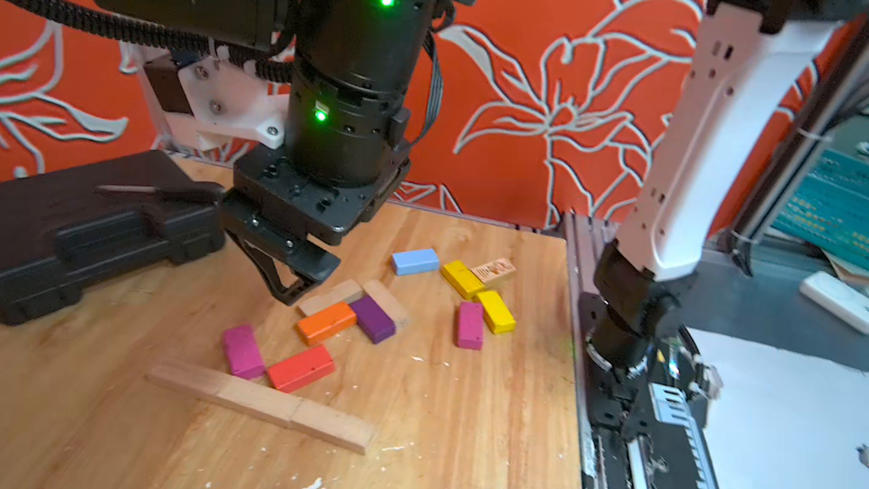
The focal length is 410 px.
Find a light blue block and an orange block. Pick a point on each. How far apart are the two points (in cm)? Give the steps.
Light blue block: at (421, 260), depth: about 57.1 cm
Orange block: at (335, 318), depth: about 47.5 cm
Gap across the image: about 11.7 cm
Depth gap = 57.1 - 47.5 = 9.6 cm
Straight-line distance = sqrt(gap across the image^2 + depth gap^2) = sqrt(11.7^2 + 9.6^2) = 15.1 cm
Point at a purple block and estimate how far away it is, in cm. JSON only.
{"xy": [376, 323], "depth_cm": 47.6}
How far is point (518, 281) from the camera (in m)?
0.59
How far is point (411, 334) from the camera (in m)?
0.49
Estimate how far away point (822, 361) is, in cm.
54.6
